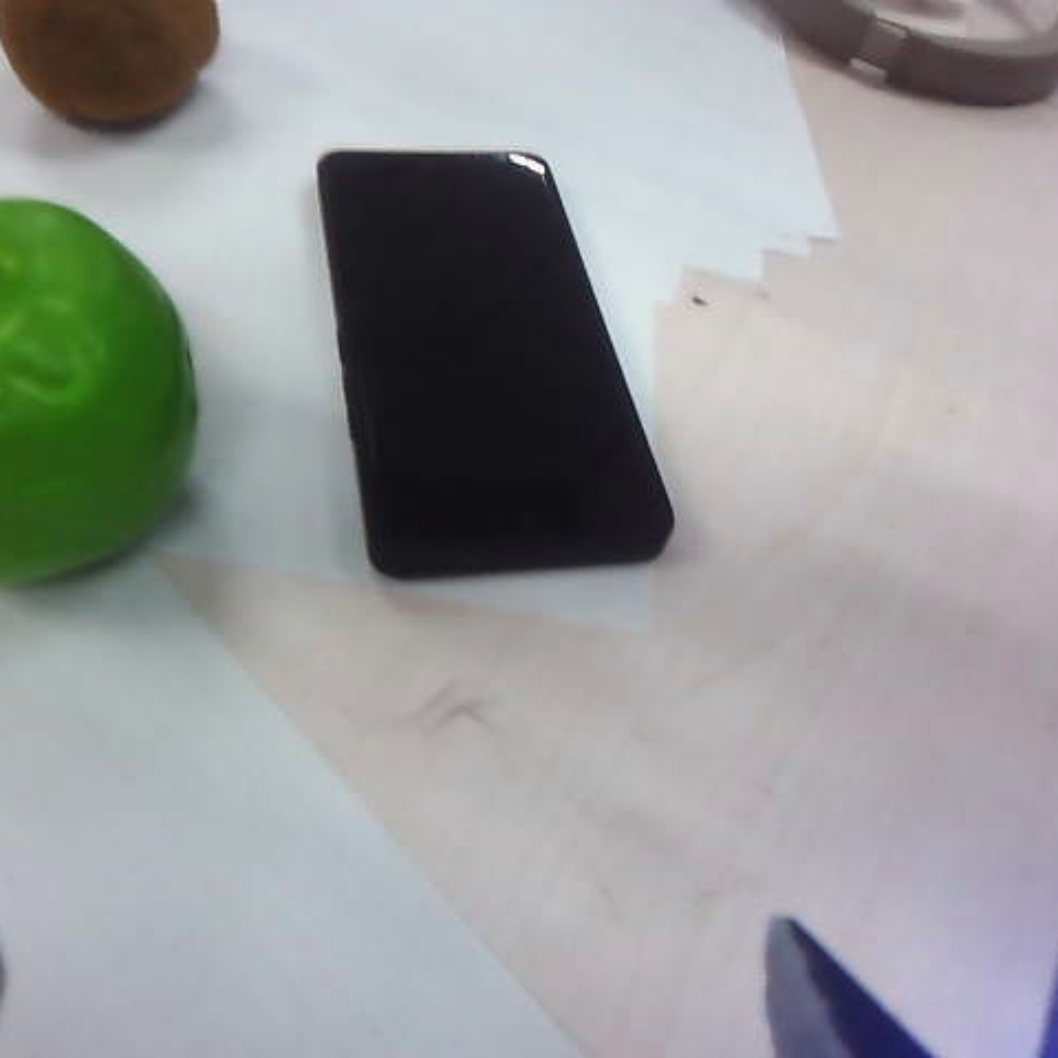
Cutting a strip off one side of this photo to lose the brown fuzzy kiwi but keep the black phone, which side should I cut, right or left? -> left
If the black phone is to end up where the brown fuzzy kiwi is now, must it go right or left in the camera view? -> left
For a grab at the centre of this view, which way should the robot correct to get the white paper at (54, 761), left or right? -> left
